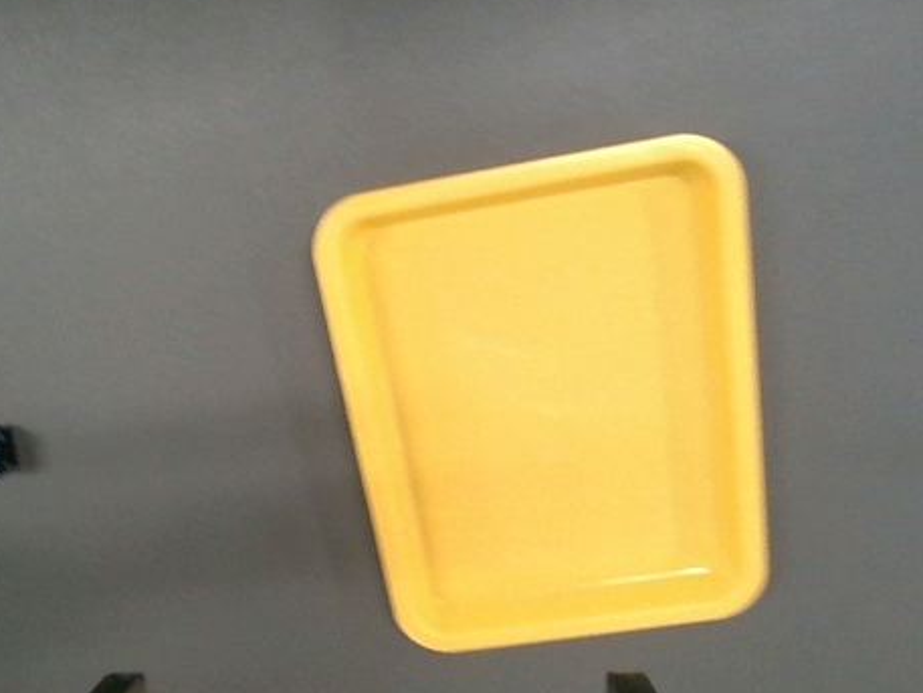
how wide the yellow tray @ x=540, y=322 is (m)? 0.267
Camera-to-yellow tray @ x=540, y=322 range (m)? 0.528
